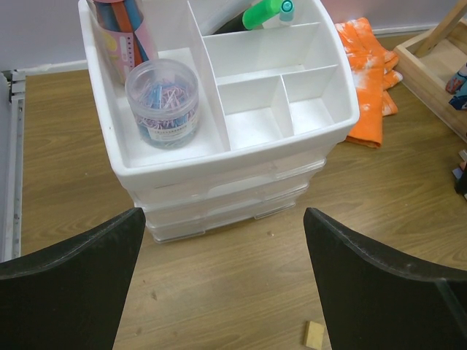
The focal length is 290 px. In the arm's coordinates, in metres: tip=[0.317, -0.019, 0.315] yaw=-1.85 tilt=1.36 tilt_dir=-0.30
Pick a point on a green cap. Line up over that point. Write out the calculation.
Green cap: pixel (257, 14)
Going straight down, the gripper lands at: (209, 287)
Error right in the picture ≈ 0.027 m
Error up in the picture ≈ 0.200 m
Picture right, in the arm's axes = (cos(yaw), sin(yaw)) = (cos(-1.85), sin(-1.85)) = (-0.276, -0.961)
Picture up, in the arm's axes = (-sin(yaw), cos(yaw)) = (0.961, -0.276)
Move = error right * picture right + error up * picture up = 0.027 * (-0.276, -0.961) + 0.200 * (0.961, -0.276) = (0.185, -0.081) m
Goal = tip + move = (0.317, -0.019) + (0.185, -0.081) = (0.502, -0.100) m
Length of the move = sqrt(0.185^2 + (-0.081)^2) = 0.202 m
Lined up before the move (within 0.02 m)? 0.202 >= 0.02, so no
